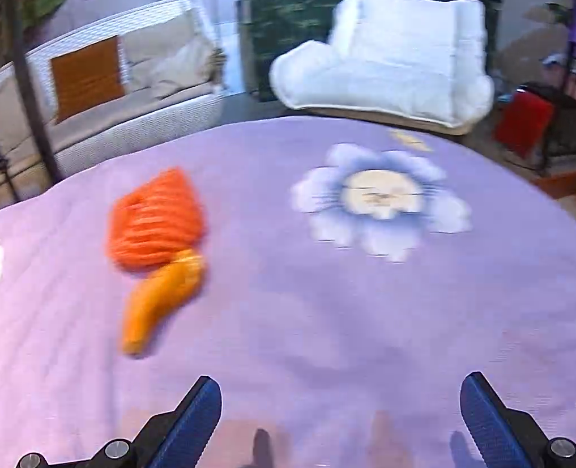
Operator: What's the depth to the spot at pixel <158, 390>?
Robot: I'd say 167 mm.
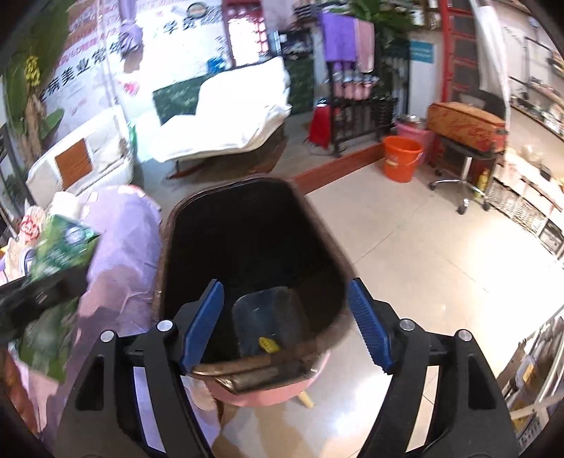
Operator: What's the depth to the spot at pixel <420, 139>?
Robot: I'd say 1286 mm.
